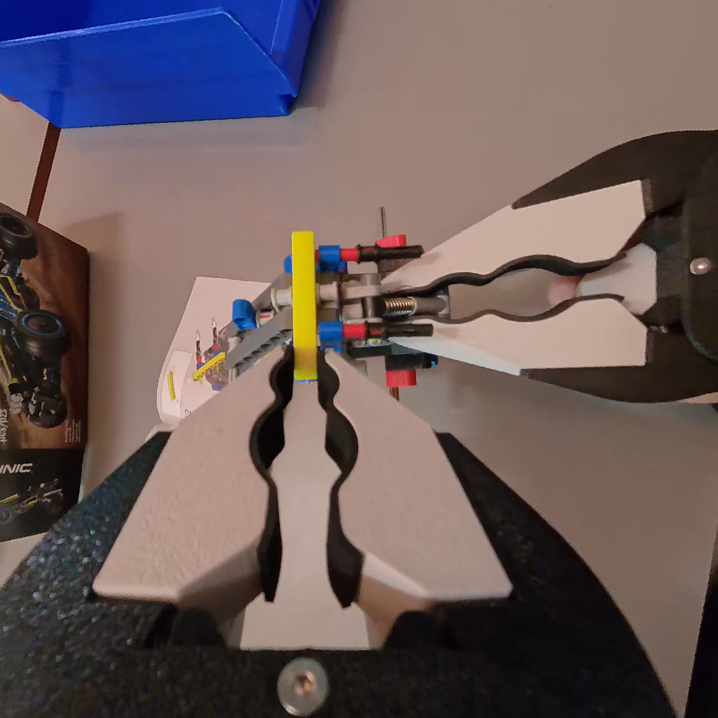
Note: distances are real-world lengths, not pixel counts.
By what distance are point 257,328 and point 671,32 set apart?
1.088 feet

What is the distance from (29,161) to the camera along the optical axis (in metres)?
0.43

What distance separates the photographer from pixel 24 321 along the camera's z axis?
1.001ft

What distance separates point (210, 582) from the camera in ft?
0.20

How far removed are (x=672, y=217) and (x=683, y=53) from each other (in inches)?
8.55

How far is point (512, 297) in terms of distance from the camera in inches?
11.69

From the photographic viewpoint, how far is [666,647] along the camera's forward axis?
23.9 centimetres

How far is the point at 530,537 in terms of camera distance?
74mm

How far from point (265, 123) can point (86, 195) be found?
19.6cm

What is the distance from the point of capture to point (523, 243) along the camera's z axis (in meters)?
0.17

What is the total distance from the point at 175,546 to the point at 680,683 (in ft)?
0.99

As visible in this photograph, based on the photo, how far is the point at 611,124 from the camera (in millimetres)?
307

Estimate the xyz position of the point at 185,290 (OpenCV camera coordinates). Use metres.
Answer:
(-0.152, -0.057, 0.356)

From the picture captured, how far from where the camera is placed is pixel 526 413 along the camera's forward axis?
0.28 metres

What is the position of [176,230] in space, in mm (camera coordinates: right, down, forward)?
(-165, -113, 370)

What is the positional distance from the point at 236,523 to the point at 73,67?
0.42 m

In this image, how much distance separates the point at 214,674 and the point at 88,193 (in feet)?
1.58

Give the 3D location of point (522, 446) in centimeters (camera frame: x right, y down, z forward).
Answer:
(10.1, 5.8, 27.6)
